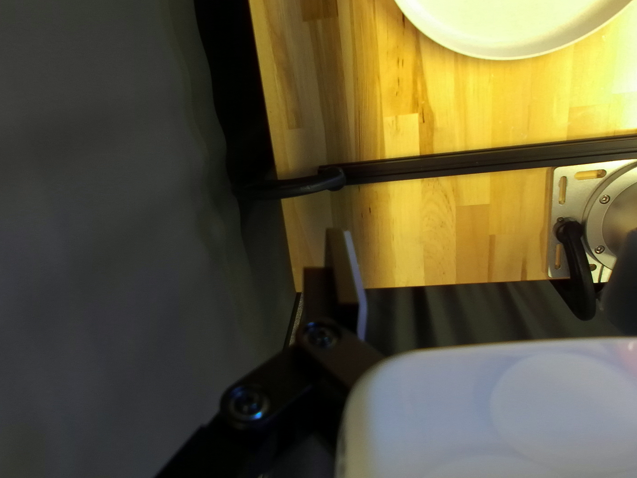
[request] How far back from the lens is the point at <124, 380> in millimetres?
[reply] Roughly 373 millimeters
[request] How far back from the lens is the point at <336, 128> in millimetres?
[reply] Roughly 496 millimeters
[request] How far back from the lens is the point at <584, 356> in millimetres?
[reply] Roughly 78 millimeters
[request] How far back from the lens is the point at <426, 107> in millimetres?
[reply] Roughly 479 millimeters
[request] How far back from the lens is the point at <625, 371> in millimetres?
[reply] Roughly 75 millimeters
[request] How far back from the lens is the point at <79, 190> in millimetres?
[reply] Roughly 343 millimeters
